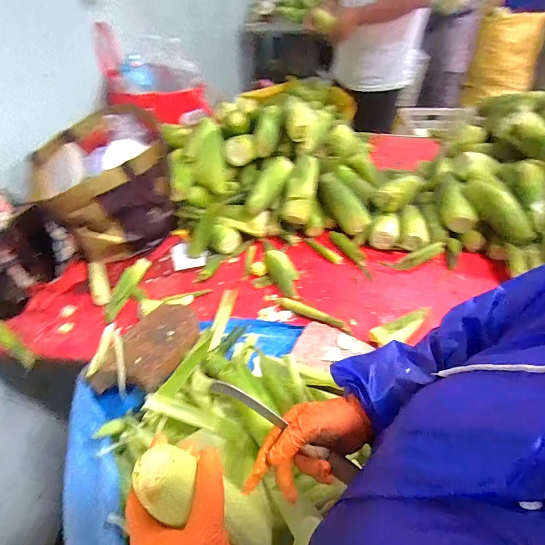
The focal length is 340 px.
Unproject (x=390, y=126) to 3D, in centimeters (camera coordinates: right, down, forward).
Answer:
(63.6, -78.8, 181.6)

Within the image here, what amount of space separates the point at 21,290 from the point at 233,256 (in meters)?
0.480

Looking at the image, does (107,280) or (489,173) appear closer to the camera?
(107,280)

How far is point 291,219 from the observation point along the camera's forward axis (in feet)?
2.964

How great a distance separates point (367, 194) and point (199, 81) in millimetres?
715

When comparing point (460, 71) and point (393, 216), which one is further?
point (460, 71)

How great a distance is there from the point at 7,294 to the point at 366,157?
116.8cm

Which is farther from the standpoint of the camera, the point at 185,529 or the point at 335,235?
the point at 335,235

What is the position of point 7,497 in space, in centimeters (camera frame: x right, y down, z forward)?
(-64.4, 54.7, 81.7)

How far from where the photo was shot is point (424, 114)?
1815mm

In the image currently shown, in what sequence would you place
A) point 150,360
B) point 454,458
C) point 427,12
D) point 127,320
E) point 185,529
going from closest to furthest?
point 454,458
point 185,529
point 150,360
point 127,320
point 427,12

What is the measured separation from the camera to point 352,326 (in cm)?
71.5

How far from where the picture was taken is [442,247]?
85.7 cm

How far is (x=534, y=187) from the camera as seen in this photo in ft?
2.839

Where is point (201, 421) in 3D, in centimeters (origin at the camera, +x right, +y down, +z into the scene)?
(-11.4, 23.8, 53.8)

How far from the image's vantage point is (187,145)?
0.916m

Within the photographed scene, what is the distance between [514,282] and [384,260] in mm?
509

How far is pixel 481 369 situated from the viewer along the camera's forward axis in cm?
24.8

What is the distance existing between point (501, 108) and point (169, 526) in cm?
120.8

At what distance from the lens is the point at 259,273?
2.686 ft

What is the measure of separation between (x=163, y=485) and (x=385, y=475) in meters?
0.174

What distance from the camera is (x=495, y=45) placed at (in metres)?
2.051

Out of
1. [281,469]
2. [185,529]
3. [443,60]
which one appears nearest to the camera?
[185,529]
